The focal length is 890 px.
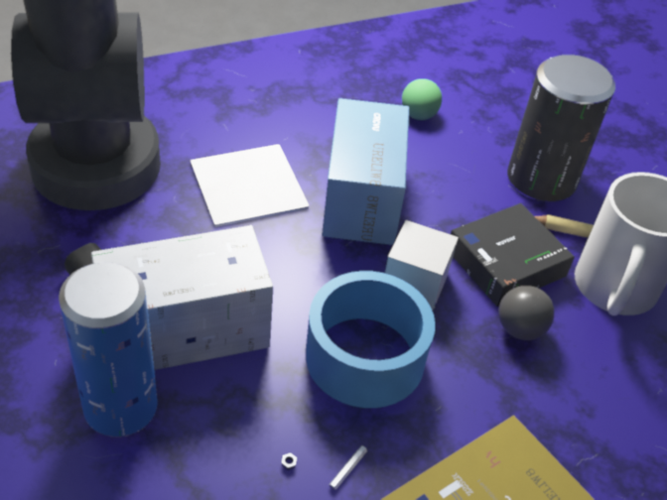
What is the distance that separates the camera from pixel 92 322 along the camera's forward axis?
534 mm

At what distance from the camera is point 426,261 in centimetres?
71.2

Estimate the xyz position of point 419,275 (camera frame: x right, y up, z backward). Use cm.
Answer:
(6.8, -2.0, -71.3)

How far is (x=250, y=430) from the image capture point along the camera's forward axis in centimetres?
64.4

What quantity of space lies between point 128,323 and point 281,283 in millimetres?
215

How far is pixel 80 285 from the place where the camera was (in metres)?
0.550

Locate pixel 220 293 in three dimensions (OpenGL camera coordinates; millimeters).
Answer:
(-80, -31, -634)

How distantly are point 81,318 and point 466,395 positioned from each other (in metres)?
0.301

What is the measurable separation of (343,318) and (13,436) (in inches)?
10.41

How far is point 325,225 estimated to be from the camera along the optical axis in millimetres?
772

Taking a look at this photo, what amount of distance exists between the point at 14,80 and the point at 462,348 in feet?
1.343

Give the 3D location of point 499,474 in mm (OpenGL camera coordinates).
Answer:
(112, -152, -609)

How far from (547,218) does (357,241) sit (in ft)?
0.563

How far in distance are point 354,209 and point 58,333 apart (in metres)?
0.261

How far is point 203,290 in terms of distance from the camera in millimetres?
634

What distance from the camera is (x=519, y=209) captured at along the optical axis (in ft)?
2.587

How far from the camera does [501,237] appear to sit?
2.505ft

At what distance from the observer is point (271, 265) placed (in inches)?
29.70
